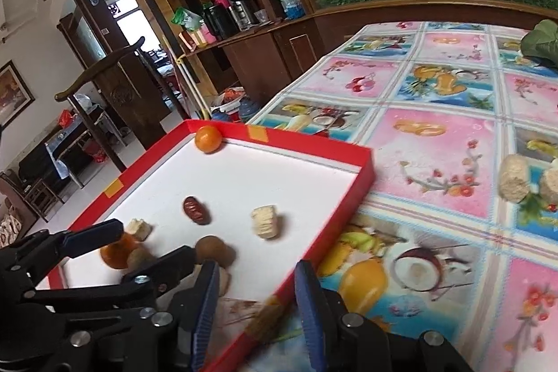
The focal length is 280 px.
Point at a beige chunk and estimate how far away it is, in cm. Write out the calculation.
Position in the image: (264, 216)
Endpoints: (262, 206), (267, 239)
Size in pixels = sqrt((267 - 262)**2 + (239 - 206)**2) = 33 px
Actual size ~ 2.2 cm
Depth = focal length * actual size / size in pixels = 280 * 2.2 / 33 = 18.7 cm
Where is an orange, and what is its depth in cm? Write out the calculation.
Position in the image: (207, 140)
Endpoints: (198, 148), (217, 129)
Size in pixels = sqrt((217 - 198)**2 + (148 - 129)**2) = 27 px
Actual size ~ 3.0 cm
Depth = focal length * actual size / size in pixels = 280 * 3.0 / 27 = 31.1 cm
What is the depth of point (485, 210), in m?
0.137
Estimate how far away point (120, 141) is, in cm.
333.7
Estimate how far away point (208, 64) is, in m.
1.890
